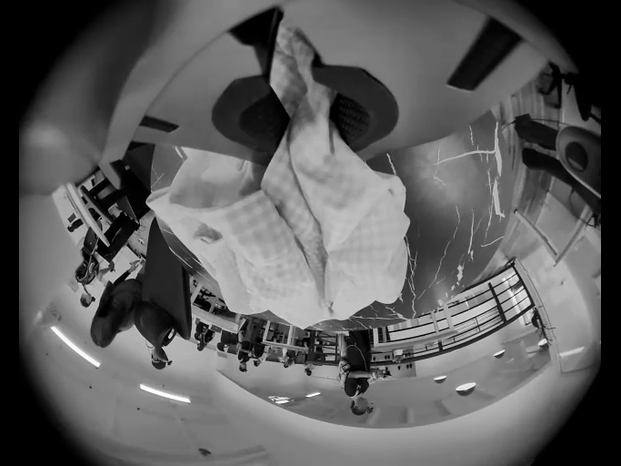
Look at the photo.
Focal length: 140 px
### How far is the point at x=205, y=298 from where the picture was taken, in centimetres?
about 302.1cm

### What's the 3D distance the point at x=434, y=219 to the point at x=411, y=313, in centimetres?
about 38.5cm

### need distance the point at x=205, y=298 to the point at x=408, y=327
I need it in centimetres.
about 513.5cm

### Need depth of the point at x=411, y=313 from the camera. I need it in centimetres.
about 34.5cm

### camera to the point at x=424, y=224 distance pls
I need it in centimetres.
about 13.6cm

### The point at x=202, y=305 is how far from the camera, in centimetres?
about 273.0cm

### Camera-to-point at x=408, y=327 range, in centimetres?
about 239.5cm

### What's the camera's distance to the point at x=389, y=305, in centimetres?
about 30.5cm

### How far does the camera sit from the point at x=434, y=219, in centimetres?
about 12.9cm

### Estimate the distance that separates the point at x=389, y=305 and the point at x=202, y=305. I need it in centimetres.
about 412.7cm

